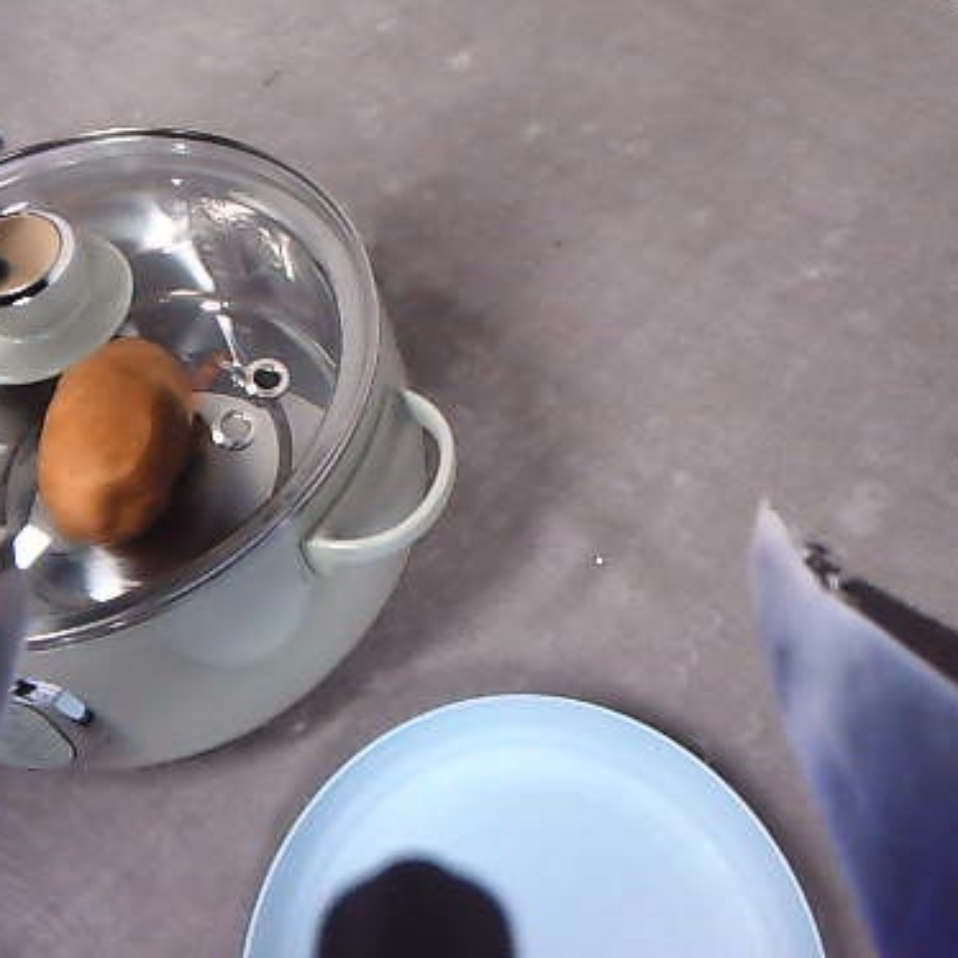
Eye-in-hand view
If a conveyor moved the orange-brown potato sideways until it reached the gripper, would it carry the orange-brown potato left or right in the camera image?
Right.

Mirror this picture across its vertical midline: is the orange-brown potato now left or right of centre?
Right.

